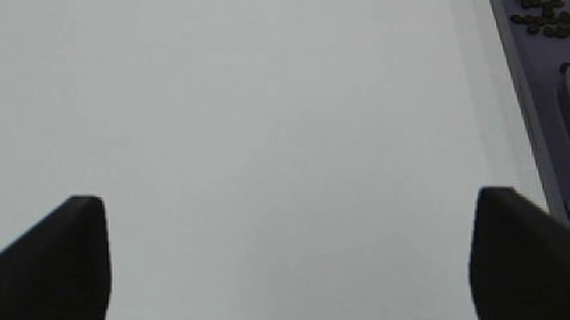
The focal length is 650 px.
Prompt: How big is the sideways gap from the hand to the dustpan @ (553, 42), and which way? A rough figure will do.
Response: 21 cm right

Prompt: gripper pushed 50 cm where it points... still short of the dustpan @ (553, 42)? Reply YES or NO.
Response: NO

